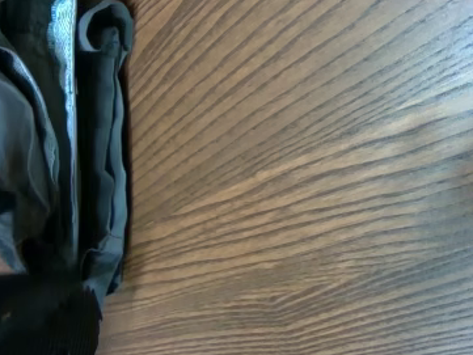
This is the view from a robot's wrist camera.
What is the grey cloth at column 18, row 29's position relative to the fingertips, in the tool frame? No need to be exact. Reply in plain English. -> 187 millimetres left, 29 millimetres up and 218 millimetres forward from the fingertips.
